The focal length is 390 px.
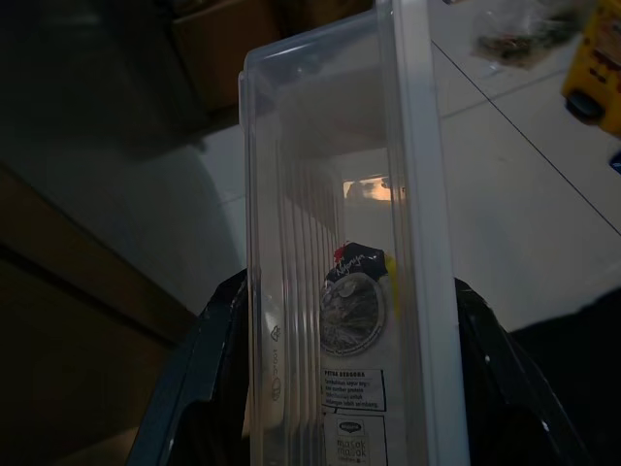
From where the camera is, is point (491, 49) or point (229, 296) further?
point (491, 49)

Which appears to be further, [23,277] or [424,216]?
[23,277]

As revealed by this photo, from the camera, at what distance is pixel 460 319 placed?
7.9 cm

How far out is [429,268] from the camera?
71 millimetres

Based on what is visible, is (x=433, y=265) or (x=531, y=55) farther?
(x=531, y=55)

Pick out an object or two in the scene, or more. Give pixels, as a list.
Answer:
- clear plastic fridge bin (330,215)

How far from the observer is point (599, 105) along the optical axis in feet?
2.79

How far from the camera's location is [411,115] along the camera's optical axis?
0.247 feet

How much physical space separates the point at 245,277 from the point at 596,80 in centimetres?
103.2

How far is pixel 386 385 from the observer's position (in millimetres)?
99

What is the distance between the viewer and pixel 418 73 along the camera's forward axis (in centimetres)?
7.7

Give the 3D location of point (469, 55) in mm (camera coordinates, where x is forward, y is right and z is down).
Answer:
(1054, 438, -492)

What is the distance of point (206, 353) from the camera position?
0.239 feet

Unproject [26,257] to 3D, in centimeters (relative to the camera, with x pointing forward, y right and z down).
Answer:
(28.3, -20.9, 1.7)

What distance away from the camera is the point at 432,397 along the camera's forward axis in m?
0.07

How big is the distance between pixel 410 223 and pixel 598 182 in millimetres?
981

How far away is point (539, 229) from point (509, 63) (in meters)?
0.48

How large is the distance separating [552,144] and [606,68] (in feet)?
0.57
